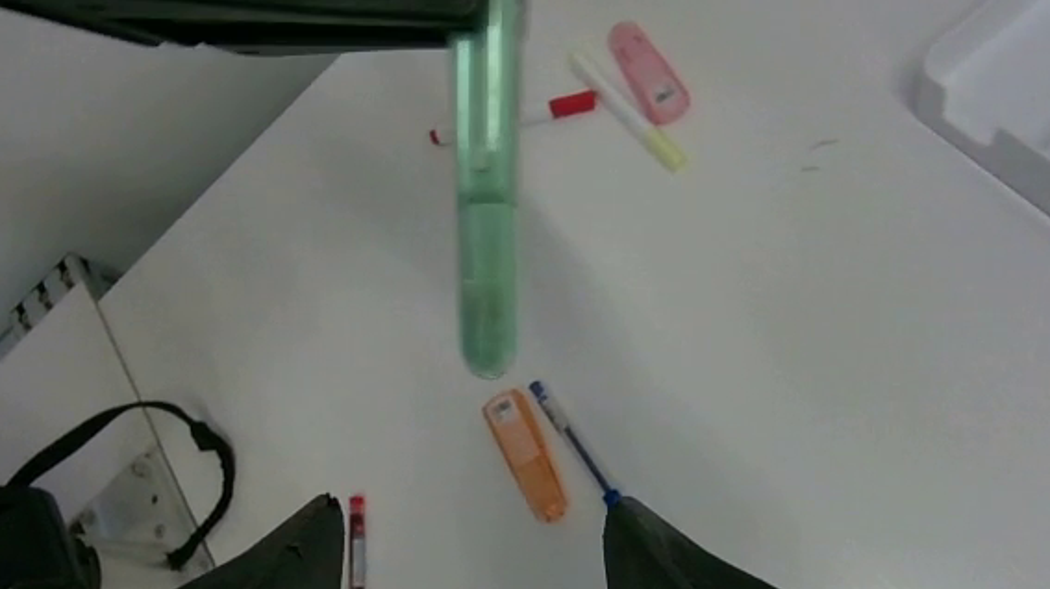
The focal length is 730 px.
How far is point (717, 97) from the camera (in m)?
0.454
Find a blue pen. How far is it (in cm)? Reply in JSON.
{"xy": [576, 445], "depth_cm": 43.1}
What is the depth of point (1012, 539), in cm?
33.8
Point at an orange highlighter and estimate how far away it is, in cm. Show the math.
Location: (525, 454)
Endpoints: (500, 392), (554, 522)
Span in the image = √((554 − 500)² + (522 − 392)²) = 141 px
Physical span ≈ 8.6 cm
Distance from the camera = focal length × physical span ÷ span in the image = 730 × 8.6 ÷ 141 = 44.5 cm
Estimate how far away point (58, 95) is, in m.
0.587
